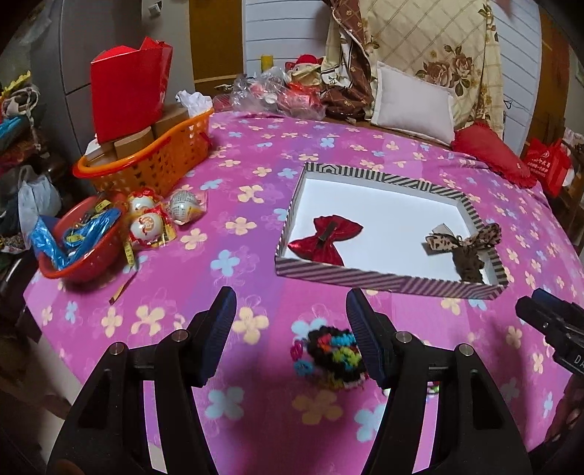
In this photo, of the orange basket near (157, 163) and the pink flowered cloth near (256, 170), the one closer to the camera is the orange basket.
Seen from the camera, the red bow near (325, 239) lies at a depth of 27.7 cm.
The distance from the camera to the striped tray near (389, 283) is 23.5 cm.
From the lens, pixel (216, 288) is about 25.3 cm away.
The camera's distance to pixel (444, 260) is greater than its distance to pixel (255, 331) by 6.4 cm.
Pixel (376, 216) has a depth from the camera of 34.5 cm.
